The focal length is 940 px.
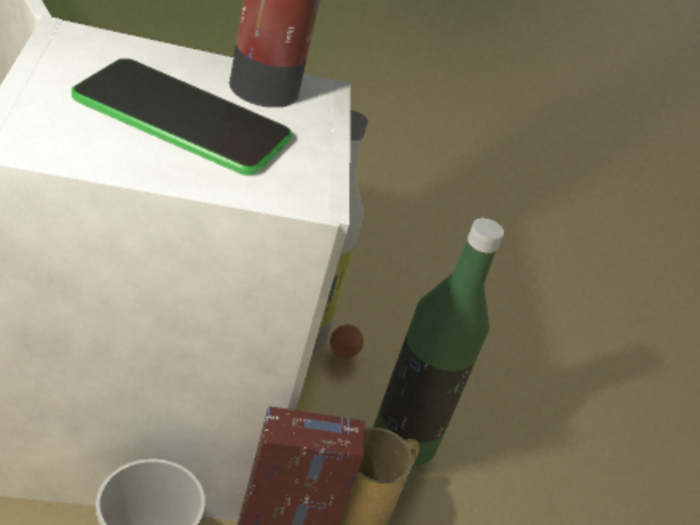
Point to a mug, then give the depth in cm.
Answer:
[375,495], 87.5 cm

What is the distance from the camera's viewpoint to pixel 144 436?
0.848 m

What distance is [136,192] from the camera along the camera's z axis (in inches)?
26.86

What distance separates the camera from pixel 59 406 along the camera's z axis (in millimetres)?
823

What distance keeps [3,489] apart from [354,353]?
39.1cm

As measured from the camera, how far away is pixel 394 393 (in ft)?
3.212

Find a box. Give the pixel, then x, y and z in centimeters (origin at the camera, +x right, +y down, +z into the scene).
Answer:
[298,487], at (-4.3, 19.3, 82.9)

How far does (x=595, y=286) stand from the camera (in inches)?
52.89

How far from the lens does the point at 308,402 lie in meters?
1.059

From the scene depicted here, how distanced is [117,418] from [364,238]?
1.794 ft

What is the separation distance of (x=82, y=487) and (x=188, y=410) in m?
0.145

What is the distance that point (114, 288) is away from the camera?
0.739 meters

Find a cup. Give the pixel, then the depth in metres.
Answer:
(147, 517), 0.879 metres

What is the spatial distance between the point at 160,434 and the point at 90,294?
16.6 cm

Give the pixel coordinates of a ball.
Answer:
[346,340]

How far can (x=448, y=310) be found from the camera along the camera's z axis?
35.32 inches

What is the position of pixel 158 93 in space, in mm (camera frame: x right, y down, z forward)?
(-151, -135, 767)

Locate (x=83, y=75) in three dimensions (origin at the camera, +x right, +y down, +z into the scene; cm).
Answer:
(-21.1, -14.9, 77.6)
